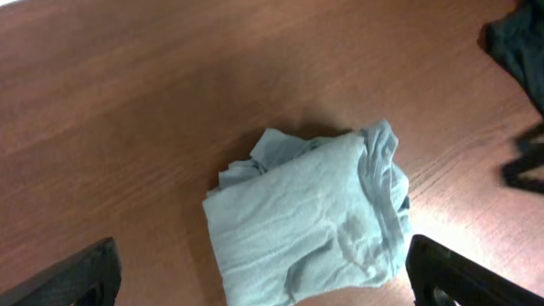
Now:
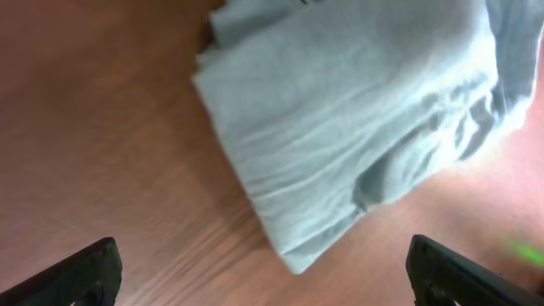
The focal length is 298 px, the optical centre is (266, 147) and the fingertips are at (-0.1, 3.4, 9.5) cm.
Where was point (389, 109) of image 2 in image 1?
[301, 232]
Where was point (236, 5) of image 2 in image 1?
[230, 171]
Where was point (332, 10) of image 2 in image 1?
[269, 180]
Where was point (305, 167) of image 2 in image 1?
[248, 257]
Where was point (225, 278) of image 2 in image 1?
out of view
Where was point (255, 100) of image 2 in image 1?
[225, 217]
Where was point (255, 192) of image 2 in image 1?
[222, 270]
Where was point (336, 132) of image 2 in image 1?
[265, 240]
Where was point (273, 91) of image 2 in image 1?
[234, 213]
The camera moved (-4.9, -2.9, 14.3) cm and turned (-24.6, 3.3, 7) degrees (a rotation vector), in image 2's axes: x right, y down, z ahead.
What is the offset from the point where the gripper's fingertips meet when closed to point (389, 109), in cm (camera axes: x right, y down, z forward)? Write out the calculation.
Match in image 1: (301, 232)
Lens distortion: small
Without the rotation = (301, 232) rotated by (24.6, -3.3, -7) degrees = (285, 98)
Shift in x = 285 − 389 = -104 px
Pixels from centre = 285 − 266 = 19 px
Depth = (focal length × move right − pixels from centre × move ahead) / shift = (298 × (-4.9) − 19 × 14.3) / (-104) = (-1460.2 − 271.7) / (-104) = -1731.9 / (-104) = 16.7 cm
Right of the camera = (x − centre x) × depth / focal length = (389 − 266) × 16.7 / 298 = 6.9 cm
Down from the camera = (y − centre y) × depth / focal length = (109 − 147) × 16.7 / 298 = -2.1 cm
From the fingertips = (right, down, depth) − fingertips = (6.9, -2.1, 16.7) − (-0.1, 3.4, 9.5) = (7.0, -5.5, 7.2) cm
Would the fingertips close on that exact spot? no
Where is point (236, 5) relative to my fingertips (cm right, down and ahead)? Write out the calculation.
Match in image 1: (230, 171)
Lens distortion: small
Without the rotation = (230, 171) rotated by (24.6, -3.3, -7) degrees = (205, 44)
Shift in y = 44 − 5 = 39 px
Pixels from centre = 44 − 147 = -103 px
Depth = (focal length × move down − pixels from centre × move ahead) / shift = (298 × (-2.9) − (-103) × 14.3) / 39 = (-864.2 − (-1472.9)) / 39 = 608.7 / 39 = 15.6 cm
Right of the camera = (x − centre x) × depth / focal length = (236 − 266) × 15.6 / 298 = -1.6 cm
Down from the camera = (y − centre y) × depth / focal length = (5 − 147) × 15.6 / 298 = -7.4 cm
From the fingertips = (right, down, depth) − fingertips = (-1.6, -7.4, 15.6) − (-0.1, 3.4, 9.5) = (-1.5, -10.8, 6.1) cm
Would the fingertips close on that exact spot? no
